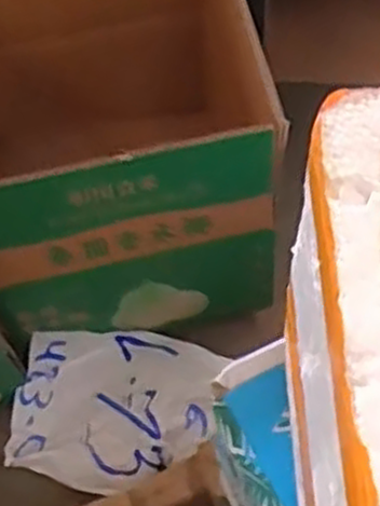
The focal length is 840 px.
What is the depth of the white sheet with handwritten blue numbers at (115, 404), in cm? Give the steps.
Opposite edges: (10, 414), (212, 414)
Physical size ≈ 20.5 cm
Size in pixels = 212 - 10 = 202 px
Distance from the camera = focal length * physical size / size in pixels = 840 * 20.5 / 202 = 85.2 cm
